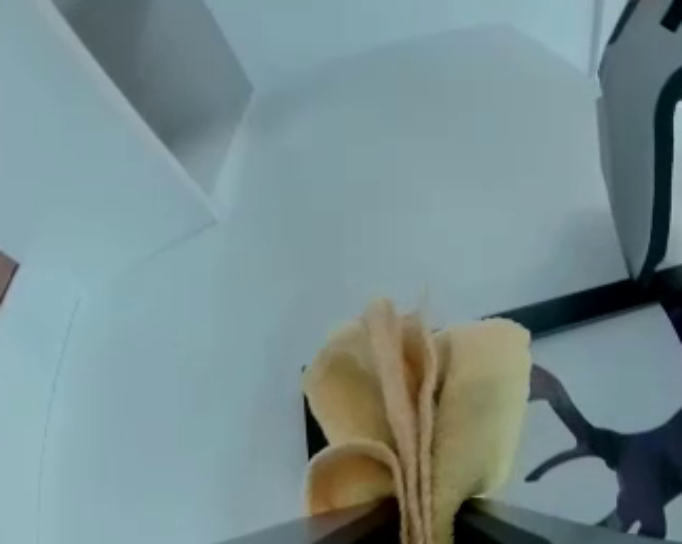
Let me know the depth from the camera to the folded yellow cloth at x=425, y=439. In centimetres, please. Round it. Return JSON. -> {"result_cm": 9}
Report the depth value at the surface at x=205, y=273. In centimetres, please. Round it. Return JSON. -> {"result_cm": 24}
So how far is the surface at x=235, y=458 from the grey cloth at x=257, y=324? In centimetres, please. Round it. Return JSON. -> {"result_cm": null}
